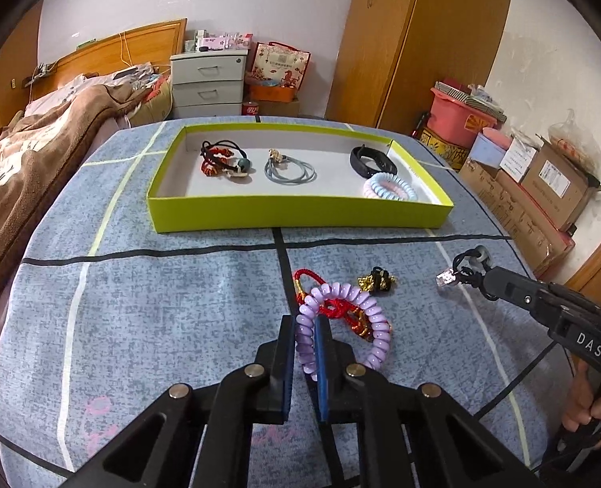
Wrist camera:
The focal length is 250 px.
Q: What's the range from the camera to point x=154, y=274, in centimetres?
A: 14.5
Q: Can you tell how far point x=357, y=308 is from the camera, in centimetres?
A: 14.4
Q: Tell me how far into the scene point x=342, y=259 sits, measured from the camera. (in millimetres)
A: 179
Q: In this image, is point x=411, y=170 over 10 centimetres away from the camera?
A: Yes.
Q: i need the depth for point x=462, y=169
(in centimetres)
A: 64.6
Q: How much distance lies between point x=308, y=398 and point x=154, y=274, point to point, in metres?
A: 0.125
